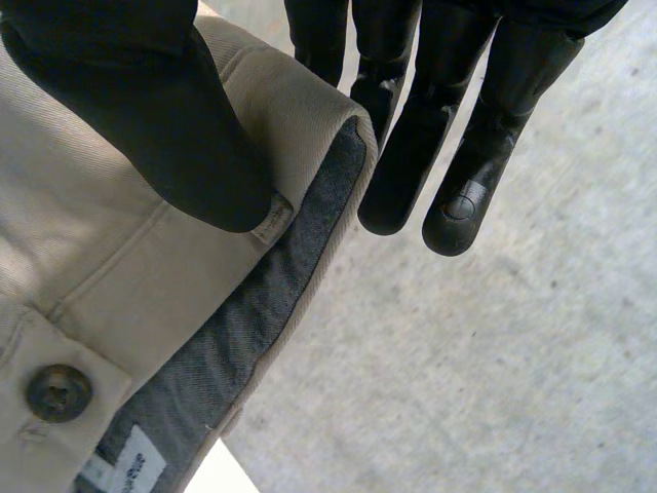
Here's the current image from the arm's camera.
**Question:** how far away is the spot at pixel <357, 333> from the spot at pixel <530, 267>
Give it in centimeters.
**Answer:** 30.4

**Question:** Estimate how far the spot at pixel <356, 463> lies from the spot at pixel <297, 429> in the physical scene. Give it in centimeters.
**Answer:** 11.1

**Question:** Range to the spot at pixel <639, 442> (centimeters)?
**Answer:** 59.2

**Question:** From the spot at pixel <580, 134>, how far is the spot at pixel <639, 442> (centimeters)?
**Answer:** 48.8

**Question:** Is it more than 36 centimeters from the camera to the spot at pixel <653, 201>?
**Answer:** Yes

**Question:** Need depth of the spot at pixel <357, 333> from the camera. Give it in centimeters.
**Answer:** 69.1

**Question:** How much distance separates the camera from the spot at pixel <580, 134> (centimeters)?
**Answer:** 68.1

